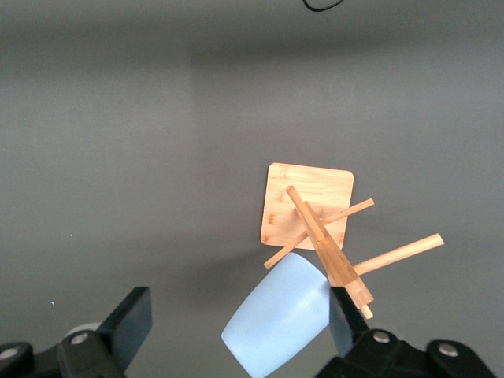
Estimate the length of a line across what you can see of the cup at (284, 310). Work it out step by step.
Physical size ≈ 10.7 cm
Edges: (235, 357), (323, 275)
Size in the image = √((323 − 235)² + (357 − 275)²) = 120 px
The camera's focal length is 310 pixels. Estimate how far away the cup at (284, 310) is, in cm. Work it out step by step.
Depth = focal length × physical size / size in the image = 310 × 10.7 / 120 = 27.6 cm
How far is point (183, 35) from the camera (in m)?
0.55
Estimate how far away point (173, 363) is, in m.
0.66
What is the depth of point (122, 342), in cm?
12.1
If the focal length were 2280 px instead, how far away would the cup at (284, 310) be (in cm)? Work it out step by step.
Depth = focal length × physical size / size in the image = 2280 × 10.7 / 120 = 203.3 cm
